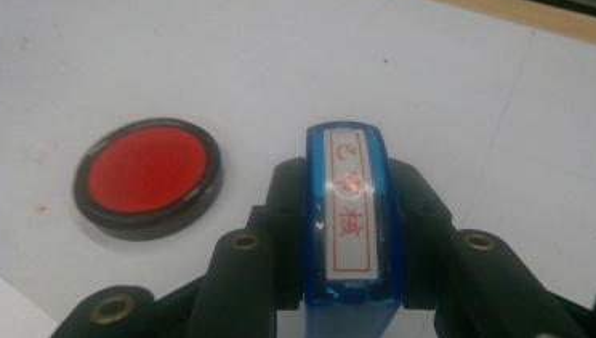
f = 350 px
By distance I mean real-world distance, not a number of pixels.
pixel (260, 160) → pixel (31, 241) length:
0.111 metres
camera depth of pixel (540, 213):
0.165 metres
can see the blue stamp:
1
